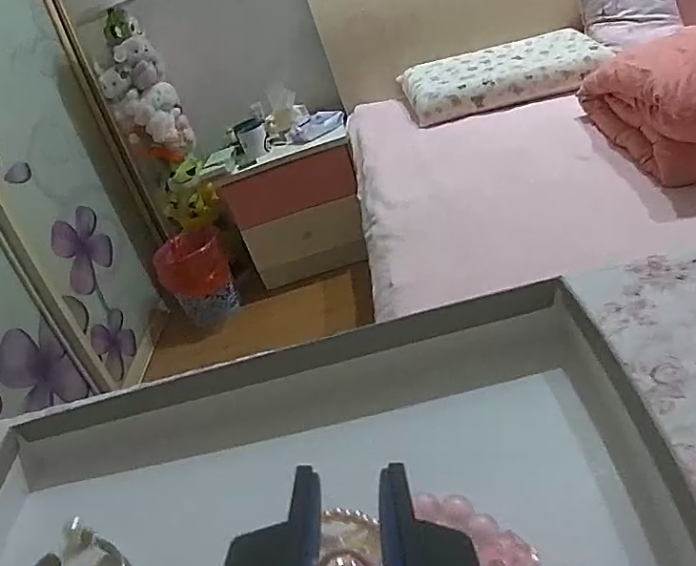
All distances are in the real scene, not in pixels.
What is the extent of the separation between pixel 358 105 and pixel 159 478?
1.905m

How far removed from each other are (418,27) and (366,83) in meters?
0.277

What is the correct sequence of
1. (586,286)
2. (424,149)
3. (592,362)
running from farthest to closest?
(424,149)
(586,286)
(592,362)

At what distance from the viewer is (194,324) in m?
2.048

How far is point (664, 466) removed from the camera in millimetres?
169

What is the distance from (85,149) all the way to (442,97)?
1249 mm

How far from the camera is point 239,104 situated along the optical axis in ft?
6.943

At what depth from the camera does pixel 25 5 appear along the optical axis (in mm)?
1679

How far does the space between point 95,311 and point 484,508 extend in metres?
1.746

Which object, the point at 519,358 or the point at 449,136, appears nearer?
the point at 519,358

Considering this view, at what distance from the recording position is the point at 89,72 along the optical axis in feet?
6.540

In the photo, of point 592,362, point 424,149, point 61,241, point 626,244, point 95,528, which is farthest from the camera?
point 61,241

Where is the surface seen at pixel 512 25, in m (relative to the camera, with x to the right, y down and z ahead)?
(0.582, -0.933, 1.905)

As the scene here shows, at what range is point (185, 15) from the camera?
195.1cm

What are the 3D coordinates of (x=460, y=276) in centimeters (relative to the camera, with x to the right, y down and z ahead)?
(18.6, -1.3, 96.4)

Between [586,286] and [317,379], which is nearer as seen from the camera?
[317,379]

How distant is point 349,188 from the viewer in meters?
1.918

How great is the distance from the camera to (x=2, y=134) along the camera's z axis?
1.457 metres

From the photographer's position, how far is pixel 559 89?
5.215 ft

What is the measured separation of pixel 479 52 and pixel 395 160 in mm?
689

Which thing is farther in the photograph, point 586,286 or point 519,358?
point 586,286

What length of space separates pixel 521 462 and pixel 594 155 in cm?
115.0

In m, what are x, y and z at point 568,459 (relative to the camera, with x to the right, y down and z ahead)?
(0.089, 0.069, 0.215)
